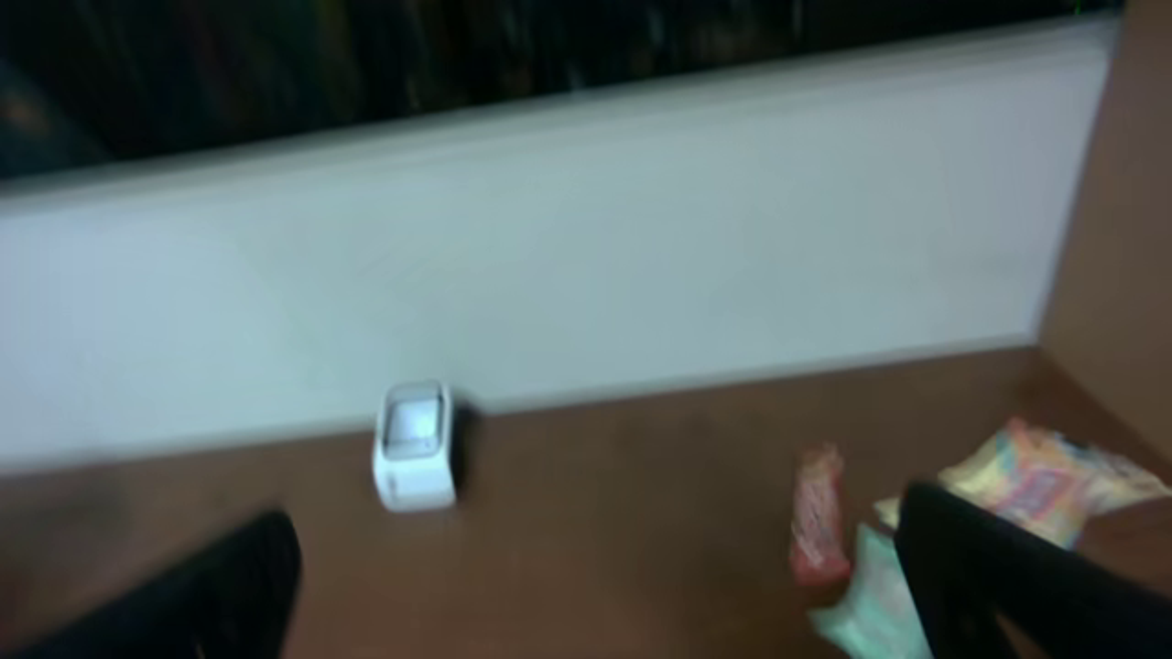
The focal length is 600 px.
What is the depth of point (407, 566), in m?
0.629
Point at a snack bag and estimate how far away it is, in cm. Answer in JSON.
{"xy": [819, 564], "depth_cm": 54.2}
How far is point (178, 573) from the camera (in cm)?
7.1
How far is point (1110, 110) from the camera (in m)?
0.611
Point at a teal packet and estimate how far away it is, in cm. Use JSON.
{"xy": [868, 623], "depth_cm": 48.4}
